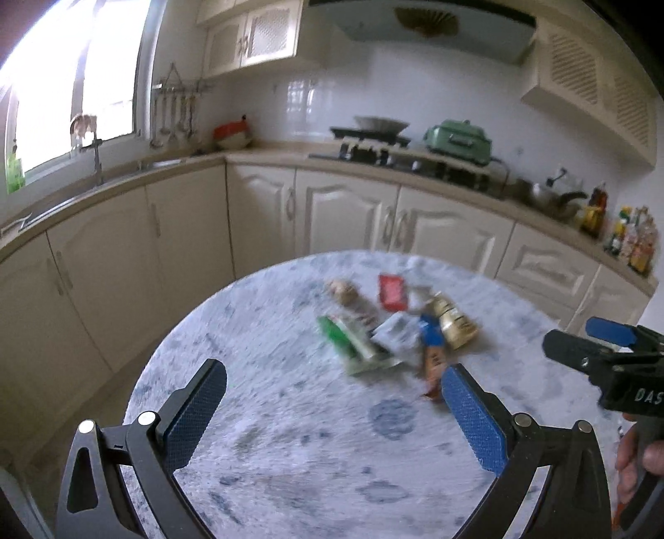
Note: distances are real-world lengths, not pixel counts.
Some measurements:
The vector from the spot at [266, 419] to the spot at [394, 299] has a length of 19.2 cm.
The vector from the spot at [447, 171] to the spot at [228, 82] has a length of 156.4 cm.
The vector from the spot at [501, 179] to the spot at [325, 110] has a length of 102.8 cm.
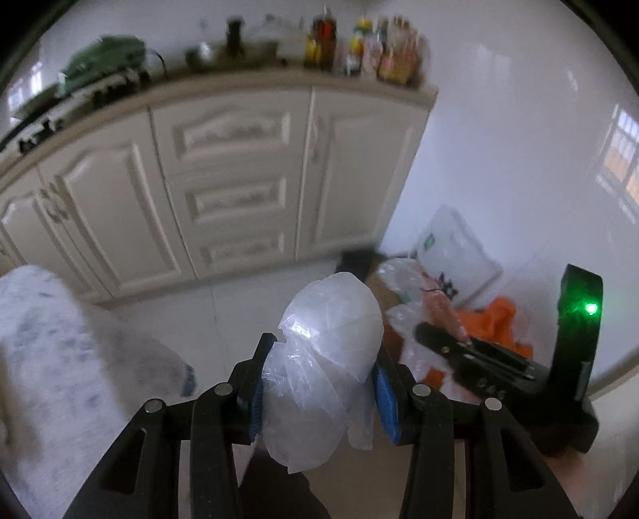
The vector from the spot at [418, 401] to the spot at [230, 208] has a length of 69.7 cm.
The vector from the spot at [484, 161] to the spot at [198, 356] has a length of 107.7 cm.
The vector from the spot at [281, 205] to the spot at [282, 260] has a length of 24.1 cm.
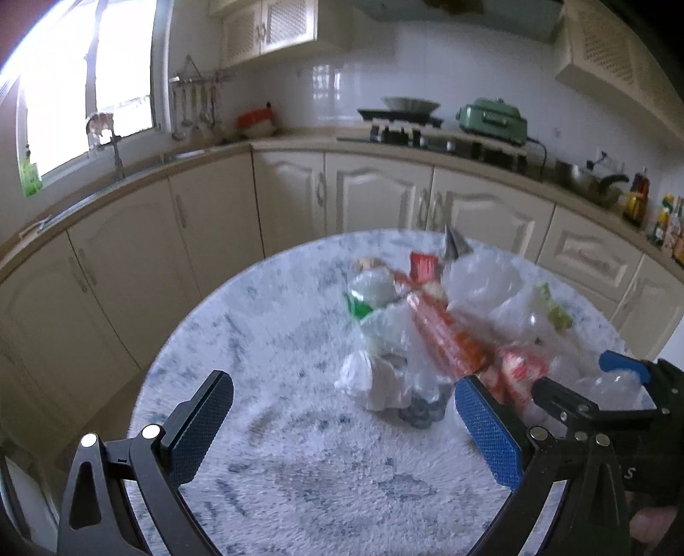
The vector from the spot at [254, 154] to the spot at [183, 372] has a length of 111.2 cm.
The vector from the spot at [156, 437] to the spot at [317, 229] has a length of 109.2 cm.
The vector from the spot at [148, 101] to the spot at [206, 89] has a length of 36.2 cm.
